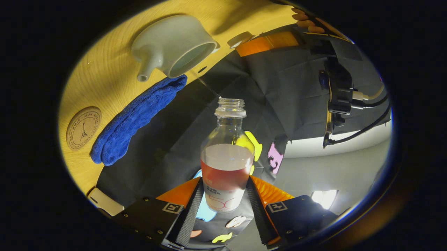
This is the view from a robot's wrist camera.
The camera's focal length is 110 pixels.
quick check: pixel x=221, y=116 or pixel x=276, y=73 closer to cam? Pixel x=221, y=116.
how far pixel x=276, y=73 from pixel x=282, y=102 36.6 cm.
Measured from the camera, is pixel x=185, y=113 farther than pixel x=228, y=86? No.
